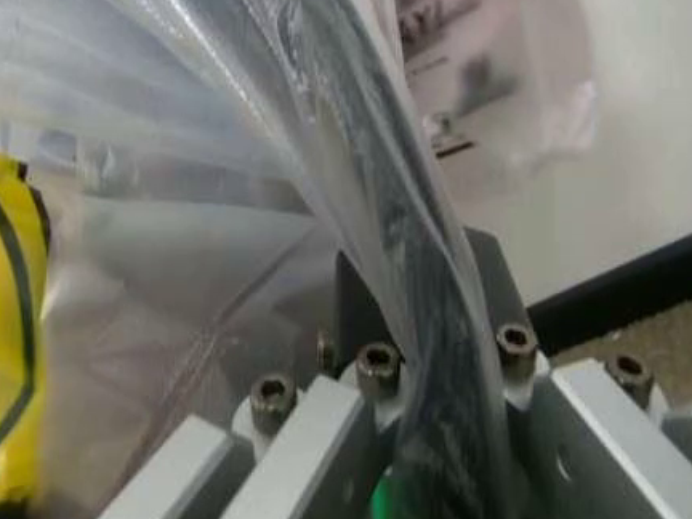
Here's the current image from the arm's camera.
How do the spot at (494, 45) and the spot at (667, 225) compare, which is closer to the camera? Answer: the spot at (494, 45)
Which is at a greater distance from the camera, the spot at (689, 220) or the spot at (431, 34)? Answer: the spot at (689, 220)
the depth at the spot at (625, 202)? Answer: around 42.0 centimetres
